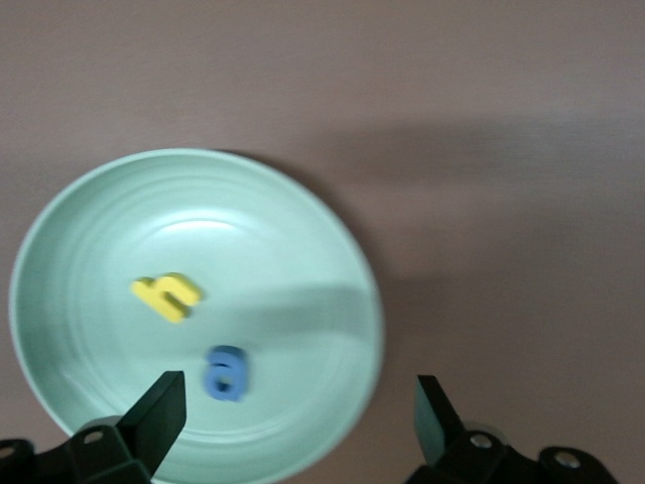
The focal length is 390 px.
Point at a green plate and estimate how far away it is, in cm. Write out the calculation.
Position in the image: (333, 252)
Opposite edges: (10, 316), (381, 316)
Span in the image = 381 - 10 = 371 px
True span ≈ 19.8 cm
Depth = focal length · true span / span in the image = 390 · 19.8 / 371 = 20.8 cm
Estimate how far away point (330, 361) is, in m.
0.231
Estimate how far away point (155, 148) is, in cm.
21.3
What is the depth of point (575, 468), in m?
0.092
